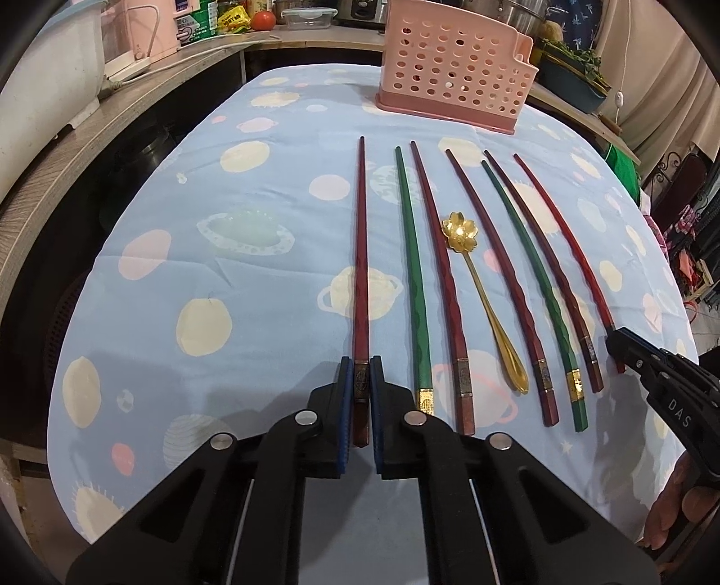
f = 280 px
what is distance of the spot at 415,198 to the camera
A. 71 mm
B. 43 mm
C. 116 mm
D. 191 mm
D. 191 mm
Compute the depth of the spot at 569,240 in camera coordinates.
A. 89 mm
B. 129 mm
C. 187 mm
C. 187 mm
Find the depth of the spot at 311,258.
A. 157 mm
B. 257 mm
A. 157 mm
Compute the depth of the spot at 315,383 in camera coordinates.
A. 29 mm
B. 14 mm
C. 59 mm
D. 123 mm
D. 123 mm
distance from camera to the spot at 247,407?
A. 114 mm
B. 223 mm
A. 114 mm
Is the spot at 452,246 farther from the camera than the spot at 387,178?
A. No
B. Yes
A. No
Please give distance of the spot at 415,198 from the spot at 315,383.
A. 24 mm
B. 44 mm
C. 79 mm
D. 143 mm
D. 143 mm
